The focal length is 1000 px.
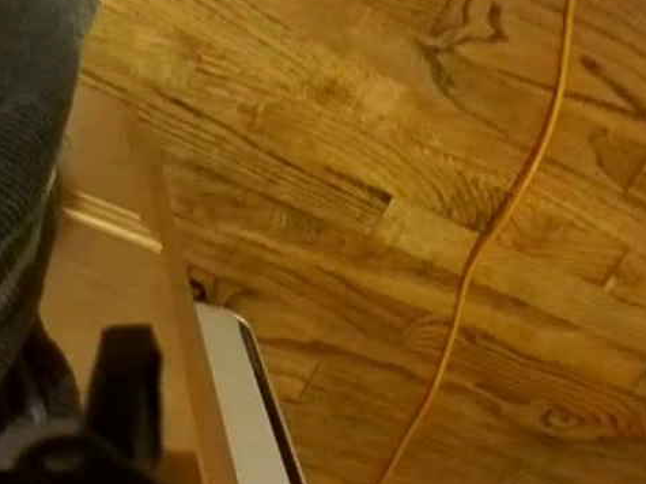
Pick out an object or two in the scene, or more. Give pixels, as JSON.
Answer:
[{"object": "orange cord", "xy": [522, 176]}]

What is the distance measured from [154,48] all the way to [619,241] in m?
0.615

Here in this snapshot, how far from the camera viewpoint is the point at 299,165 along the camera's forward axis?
3.645ft

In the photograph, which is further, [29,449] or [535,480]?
[535,480]

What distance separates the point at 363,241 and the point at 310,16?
27.0cm

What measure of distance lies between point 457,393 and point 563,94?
0.399 m

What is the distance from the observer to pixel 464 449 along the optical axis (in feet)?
4.385

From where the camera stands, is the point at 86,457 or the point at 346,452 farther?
the point at 346,452

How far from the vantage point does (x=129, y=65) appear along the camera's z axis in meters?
1.022

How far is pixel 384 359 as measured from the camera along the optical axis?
1246 mm

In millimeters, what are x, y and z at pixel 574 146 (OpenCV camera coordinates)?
(288, -109, 1184)

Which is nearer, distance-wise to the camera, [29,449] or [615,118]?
[29,449]

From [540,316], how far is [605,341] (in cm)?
10.6

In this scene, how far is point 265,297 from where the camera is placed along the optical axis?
46.04 inches

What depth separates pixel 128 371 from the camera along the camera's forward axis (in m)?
0.136

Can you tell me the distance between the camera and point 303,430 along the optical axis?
1263 millimetres

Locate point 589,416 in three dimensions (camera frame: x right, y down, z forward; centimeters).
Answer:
(35.4, 23.5, 136.0)

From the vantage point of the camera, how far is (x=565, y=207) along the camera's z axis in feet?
3.986
